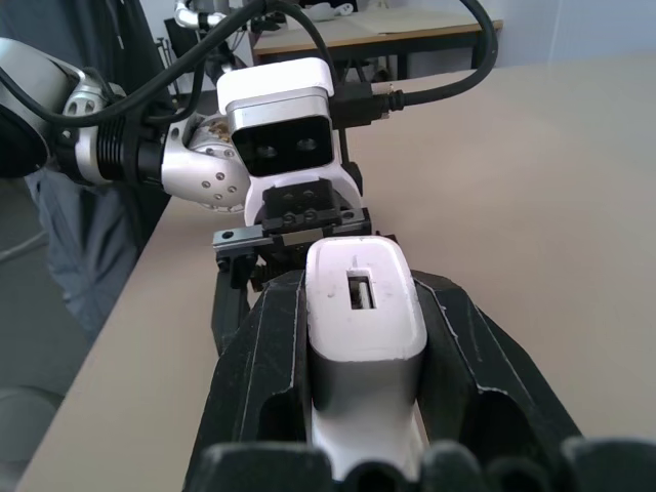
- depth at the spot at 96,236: 81 centimetres
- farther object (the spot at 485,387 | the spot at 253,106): The spot at 253,106
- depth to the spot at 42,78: 25 centimetres
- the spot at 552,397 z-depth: 6 centimetres
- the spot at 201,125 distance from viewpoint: 28 centimetres
